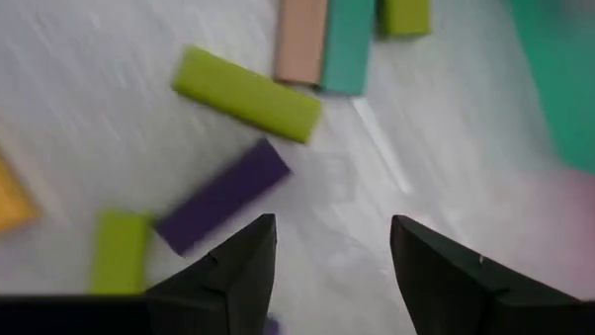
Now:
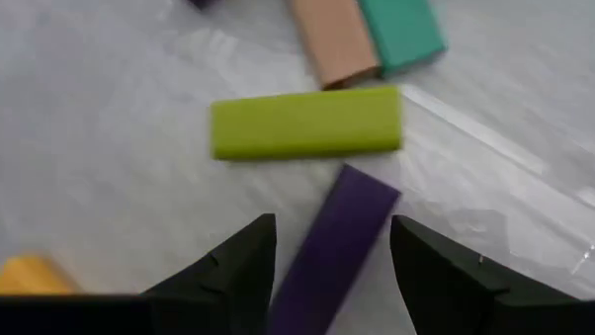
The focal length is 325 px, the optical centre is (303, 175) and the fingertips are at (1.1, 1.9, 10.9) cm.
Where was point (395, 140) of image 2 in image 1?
[303, 138]
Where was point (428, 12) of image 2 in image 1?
[364, 63]
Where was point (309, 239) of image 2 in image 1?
[221, 178]
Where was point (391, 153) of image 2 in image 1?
[297, 143]
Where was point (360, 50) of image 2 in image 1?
[310, 66]
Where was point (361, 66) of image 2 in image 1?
[306, 78]
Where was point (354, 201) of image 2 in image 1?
[260, 165]
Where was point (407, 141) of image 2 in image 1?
[310, 140]
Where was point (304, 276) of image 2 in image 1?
[206, 199]
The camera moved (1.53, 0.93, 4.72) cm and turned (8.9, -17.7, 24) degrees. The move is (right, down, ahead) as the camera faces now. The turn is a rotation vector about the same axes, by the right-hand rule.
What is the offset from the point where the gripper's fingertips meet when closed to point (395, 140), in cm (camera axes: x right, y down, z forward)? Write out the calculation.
In image 1: (303, 138)
Lens distortion: small
Without the rotation = (303, 138) rotated by (-8.9, 17.7, -24) degrees = (398, 169)
Disparity in y = 169 − 140 = 29 px
Pixels from centre = 169 − 175 = -6 px
Depth = (focal length × move down − pixels from centre × move ahead) / disparity = (325 × 0.93 − (-6) × 4.72) / 29 = (302.25 − (-28.32)) / 29 = 330.57 / 29 = 11.4 cm
Right of the camera = (x − centre x) × depth / focal length = (395 − 303) × 11.4 / 325 = 3.2 cm
Down from the camera = (y − centre y) × depth / focal length = (140 − 175) × 11.4 / 325 = -1.2 cm
Offset = (right, down, depth) − fingertips = (3.2, -1.2, 11.4) − (1.1, 1.9, 10.9) = (2.1, -3.1, 0.5) cm
Between the fingers? no
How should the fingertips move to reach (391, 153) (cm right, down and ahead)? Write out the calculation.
In image 1: (297, 143)
Lens distortion: small
Without the rotation = (297, 143) rotated by (-8.9, 17.7, -24) degrees = (395, 176)
Disparity in y = 176 − 153 = 23 px
Pixels from centre = 176 − 175 = 1 px
Depth = (focal length × move down − pixels from centre × move ahead) / disparity = (325 × 0.93 − 1 × 4.72) / 23 = (302.25 − 4.72) / 23 = 297.53 / 23 = 12.9 cm
Right of the camera = (x − centre x) × depth / focal length = (391 − 303) × 12.9 / 325 = 3.5 cm
Down from the camera = (y − centre y) × depth / focal length = (153 − 175) × 12.9 / 325 = -0.9 cm
Offset = (right, down, depth) − fingertips = (3.5, -0.9, 12.9) − (1.1, 1.9, 10.9) = (2.4, -2.8, 2.0) cm
Between the fingers? no
